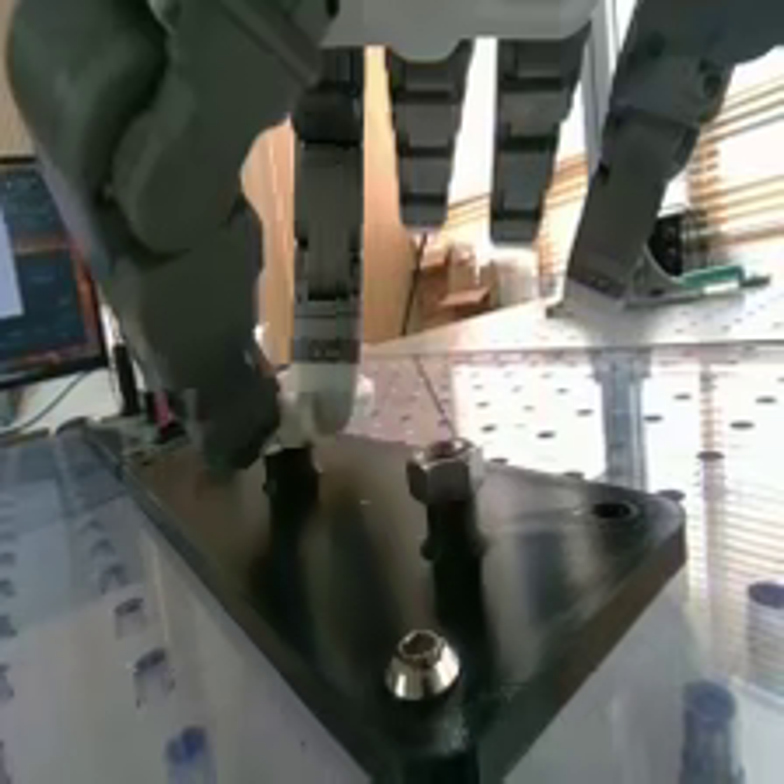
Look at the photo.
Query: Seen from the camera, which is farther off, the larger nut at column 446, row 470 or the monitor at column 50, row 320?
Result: The monitor.
